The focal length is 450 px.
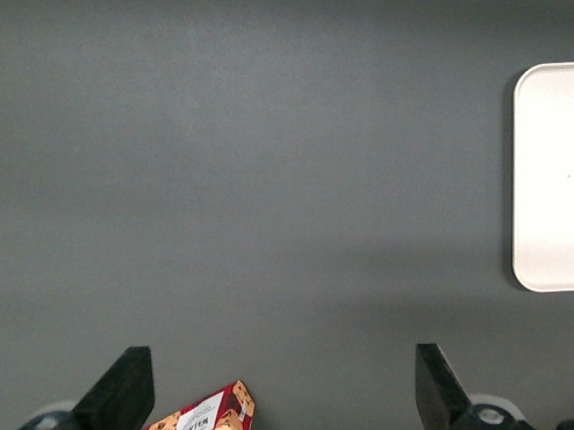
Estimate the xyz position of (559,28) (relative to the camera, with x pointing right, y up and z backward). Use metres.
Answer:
(0.309, 0.212, -0.485)

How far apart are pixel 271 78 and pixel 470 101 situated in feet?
0.760

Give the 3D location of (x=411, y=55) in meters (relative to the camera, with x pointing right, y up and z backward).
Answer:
(0.143, 0.183, -0.503)

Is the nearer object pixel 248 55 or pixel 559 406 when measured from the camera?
pixel 248 55

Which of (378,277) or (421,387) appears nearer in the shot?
(421,387)

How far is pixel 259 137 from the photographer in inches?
20.91

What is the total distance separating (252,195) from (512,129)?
0.315 meters

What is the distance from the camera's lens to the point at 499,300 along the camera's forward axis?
1.766 feet

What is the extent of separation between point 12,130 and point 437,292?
54.9cm

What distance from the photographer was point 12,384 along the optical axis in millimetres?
607

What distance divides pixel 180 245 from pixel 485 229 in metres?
0.369

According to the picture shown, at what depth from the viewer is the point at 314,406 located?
1.900ft

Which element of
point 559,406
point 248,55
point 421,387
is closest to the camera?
point 421,387

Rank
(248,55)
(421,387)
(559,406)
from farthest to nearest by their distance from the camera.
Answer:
1. (559,406)
2. (248,55)
3. (421,387)

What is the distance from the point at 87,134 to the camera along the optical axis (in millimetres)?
547

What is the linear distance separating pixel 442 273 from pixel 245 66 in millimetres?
339

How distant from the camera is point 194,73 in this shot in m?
0.526

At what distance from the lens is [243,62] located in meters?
0.519

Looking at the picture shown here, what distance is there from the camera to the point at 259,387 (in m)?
0.581

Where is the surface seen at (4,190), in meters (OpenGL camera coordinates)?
(-0.344, 0.031, -0.566)

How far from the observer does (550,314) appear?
0.536 metres

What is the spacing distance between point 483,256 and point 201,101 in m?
0.384
